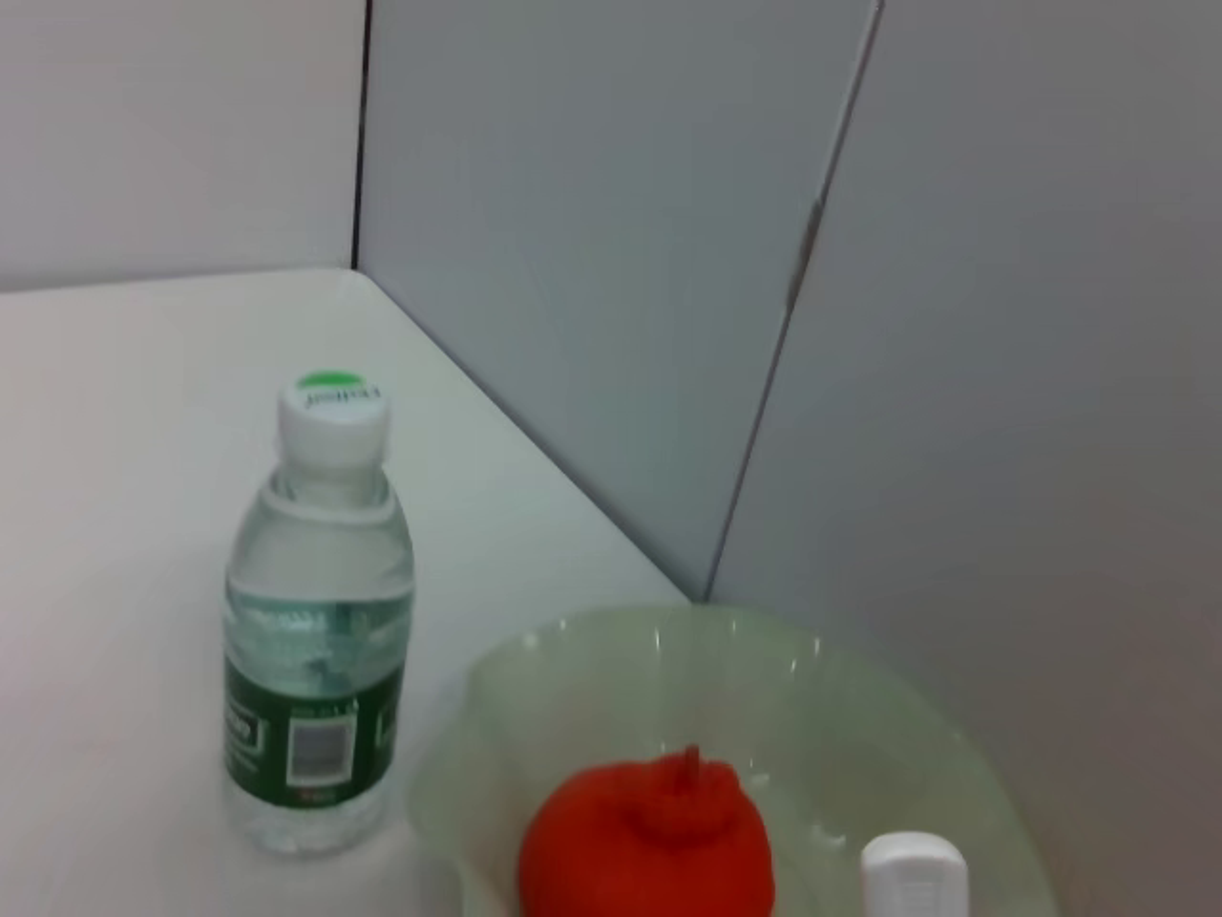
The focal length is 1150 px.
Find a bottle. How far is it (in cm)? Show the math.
Location: (319, 581)
Edge pixels: (228, 608), (409, 618)
Span in the image = √((409 − 228)² + (618 − 608)²) = 181 px
Actual span ≈ 5.6 cm
Distance from the camera = focal length × actual span ÷ span in the image = 1150 × 5.6 ÷ 181 = 35.6 cm
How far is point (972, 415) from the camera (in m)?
0.414
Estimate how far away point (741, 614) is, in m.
0.480
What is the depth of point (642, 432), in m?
0.585
